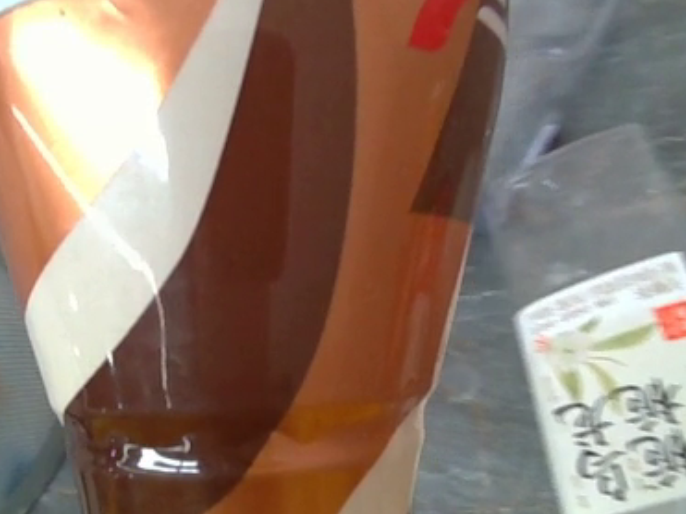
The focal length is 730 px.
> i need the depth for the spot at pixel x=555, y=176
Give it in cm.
30.0
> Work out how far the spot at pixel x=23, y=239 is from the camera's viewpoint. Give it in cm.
6.2
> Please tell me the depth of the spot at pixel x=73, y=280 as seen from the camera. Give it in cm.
5.9
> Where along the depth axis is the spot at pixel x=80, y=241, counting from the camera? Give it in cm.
5.9
